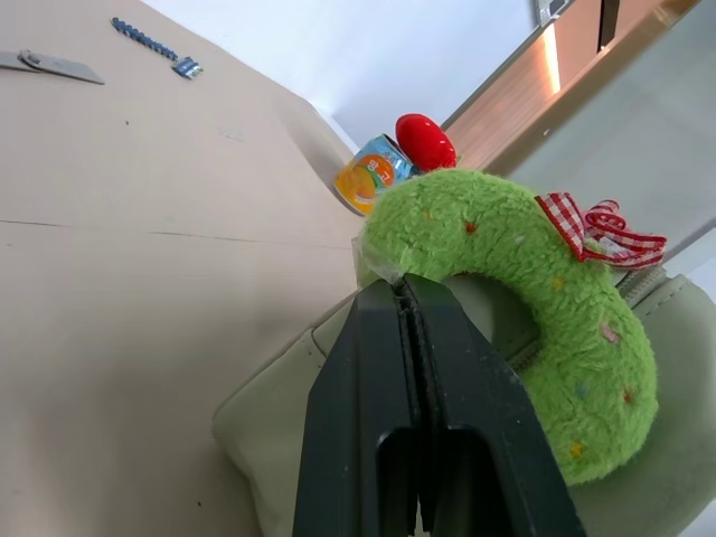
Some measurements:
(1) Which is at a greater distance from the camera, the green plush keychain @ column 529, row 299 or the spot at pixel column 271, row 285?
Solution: the spot at pixel column 271, row 285
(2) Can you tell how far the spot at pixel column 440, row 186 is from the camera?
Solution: 10.6cm
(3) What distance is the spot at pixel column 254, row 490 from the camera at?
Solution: 14.8cm
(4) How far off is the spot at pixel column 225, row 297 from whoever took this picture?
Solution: 23.6cm
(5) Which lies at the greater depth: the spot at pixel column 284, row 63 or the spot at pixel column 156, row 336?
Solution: the spot at pixel column 284, row 63
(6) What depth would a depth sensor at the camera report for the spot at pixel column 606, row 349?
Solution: 9.3cm
